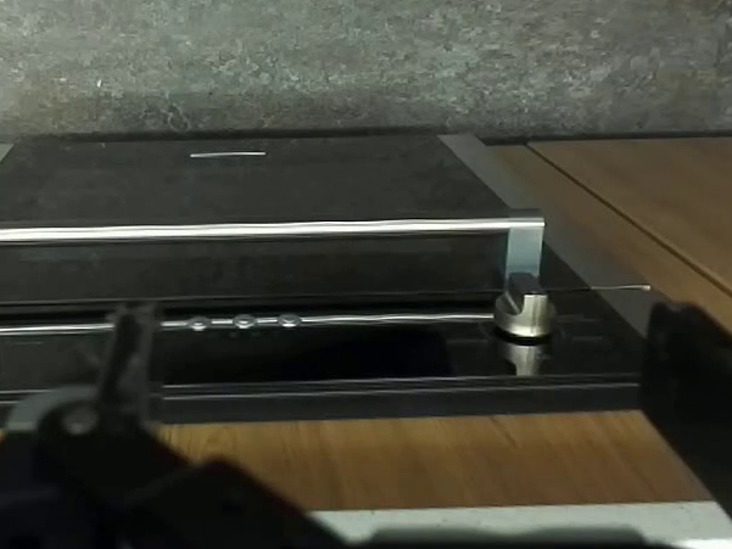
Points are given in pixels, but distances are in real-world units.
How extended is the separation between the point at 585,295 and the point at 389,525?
30.1 cm

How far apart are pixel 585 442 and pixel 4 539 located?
0.455 metres

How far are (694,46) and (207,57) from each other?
24.34 inches

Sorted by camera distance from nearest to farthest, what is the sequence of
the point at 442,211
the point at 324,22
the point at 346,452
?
the point at 346,452 → the point at 442,211 → the point at 324,22

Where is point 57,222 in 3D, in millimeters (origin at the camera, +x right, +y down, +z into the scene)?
(-232, -39, 650)

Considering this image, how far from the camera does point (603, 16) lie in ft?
3.807

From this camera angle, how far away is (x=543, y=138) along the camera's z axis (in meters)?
1.217

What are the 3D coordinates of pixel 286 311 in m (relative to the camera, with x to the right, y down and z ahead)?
(-0.056, 0.026, 0.629)

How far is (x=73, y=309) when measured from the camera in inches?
24.25

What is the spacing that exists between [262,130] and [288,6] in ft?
0.528

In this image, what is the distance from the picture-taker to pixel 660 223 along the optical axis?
886mm

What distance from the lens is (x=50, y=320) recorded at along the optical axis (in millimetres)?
600

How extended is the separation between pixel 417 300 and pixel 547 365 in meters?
0.115

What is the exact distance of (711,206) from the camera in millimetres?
931

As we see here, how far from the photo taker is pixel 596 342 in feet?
1.975

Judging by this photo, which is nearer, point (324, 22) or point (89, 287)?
point (89, 287)

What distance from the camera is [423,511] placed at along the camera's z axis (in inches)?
17.01

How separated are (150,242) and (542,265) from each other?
0.297 metres

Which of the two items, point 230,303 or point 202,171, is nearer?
point 230,303

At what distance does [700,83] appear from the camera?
4.004 ft

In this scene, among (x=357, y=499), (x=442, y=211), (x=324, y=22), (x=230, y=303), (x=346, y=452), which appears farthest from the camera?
(x=324, y=22)

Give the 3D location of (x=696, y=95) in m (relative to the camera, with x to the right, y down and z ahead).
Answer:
(0.421, -0.234, 1.226)

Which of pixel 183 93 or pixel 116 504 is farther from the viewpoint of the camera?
pixel 183 93
